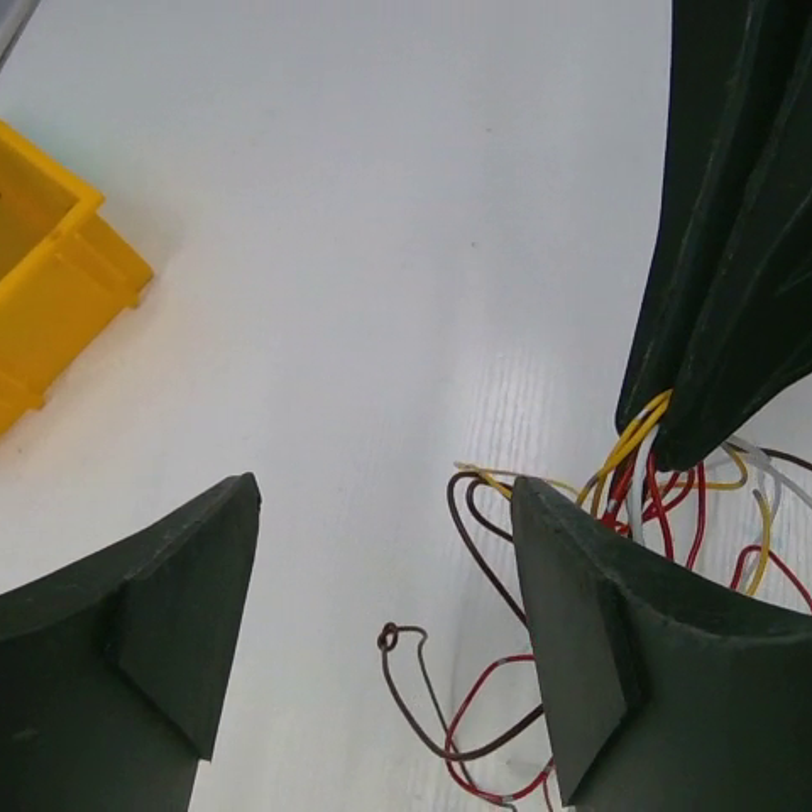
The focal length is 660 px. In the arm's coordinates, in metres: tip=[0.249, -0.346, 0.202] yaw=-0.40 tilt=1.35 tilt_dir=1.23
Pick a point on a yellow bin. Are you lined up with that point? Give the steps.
Yellow bin: pixel (44, 274)
Where the gripper would land if it went straight down: (493, 617)
Gap right in the image ≈ -0.233 m
Gap up in the image ≈ 0.185 m
Image right, in the arm's axes = (cos(yaw), sin(yaw)) = (cos(-0.40), sin(-0.40)) = (0.921, -0.389)
Image up, in the arm's axes = (-sin(yaw), cos(yaw)) = (0.389, 0.921)
Move = gap right · image right + gap up · image up = -0.233 · (0.921, -0.389) + 0.185 · (0.389, 0.921) = (-0.143, 0.261) m
Goal = tip + move = (0.249, -0.346) + (-0.143, 0.261) = (0.106, -0.085) m
Distance to move = √((-0.143)² + 0.261²) = 0.298 m
Lined up (within 0.02 m)? 0.298 ≥ 0.02, so no
